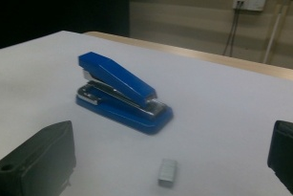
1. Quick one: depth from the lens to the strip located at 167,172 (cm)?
18.7 centimeters
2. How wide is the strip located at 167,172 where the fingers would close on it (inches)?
0.6 inches
